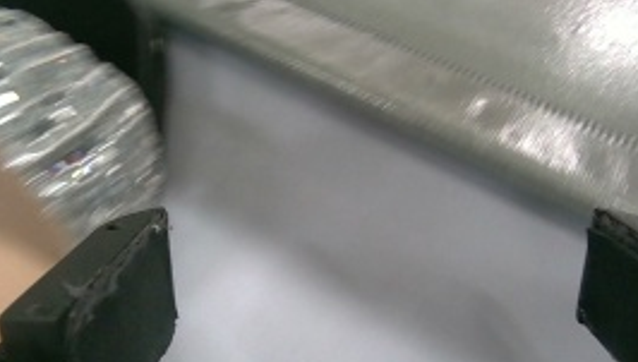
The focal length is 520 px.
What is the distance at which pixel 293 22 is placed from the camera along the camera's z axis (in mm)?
169

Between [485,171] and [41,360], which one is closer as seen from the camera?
[41,360]

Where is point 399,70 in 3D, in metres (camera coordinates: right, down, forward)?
(0.024, -0.033, 0.157)

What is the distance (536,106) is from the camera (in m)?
0.15

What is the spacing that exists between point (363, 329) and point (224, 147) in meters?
0.06

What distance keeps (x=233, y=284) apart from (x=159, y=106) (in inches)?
2.37

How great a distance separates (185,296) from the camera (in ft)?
0.41

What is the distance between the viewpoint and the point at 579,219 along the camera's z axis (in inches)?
5.17

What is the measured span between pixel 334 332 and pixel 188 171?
5.9 centimetres

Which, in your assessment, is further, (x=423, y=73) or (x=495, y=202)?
(x=423, y=73)

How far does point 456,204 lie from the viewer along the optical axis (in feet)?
0.44

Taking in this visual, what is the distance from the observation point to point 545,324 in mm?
118

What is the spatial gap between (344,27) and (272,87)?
3.2cm

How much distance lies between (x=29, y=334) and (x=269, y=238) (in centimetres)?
7.4

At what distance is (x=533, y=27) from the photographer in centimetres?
16.6

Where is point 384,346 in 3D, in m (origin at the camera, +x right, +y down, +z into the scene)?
(0.015, 0.037, 0.116)

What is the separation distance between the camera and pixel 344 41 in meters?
0.16

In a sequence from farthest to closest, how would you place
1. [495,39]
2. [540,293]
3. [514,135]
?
[495,39] → [514,135] → [540,293]

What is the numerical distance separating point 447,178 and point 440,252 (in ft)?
0.07

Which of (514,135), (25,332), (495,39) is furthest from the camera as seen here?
(495,39)

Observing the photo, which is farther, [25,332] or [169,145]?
[169,145]

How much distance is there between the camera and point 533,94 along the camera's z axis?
15.1cm

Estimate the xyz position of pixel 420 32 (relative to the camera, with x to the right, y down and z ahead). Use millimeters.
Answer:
(32, -47, 166)
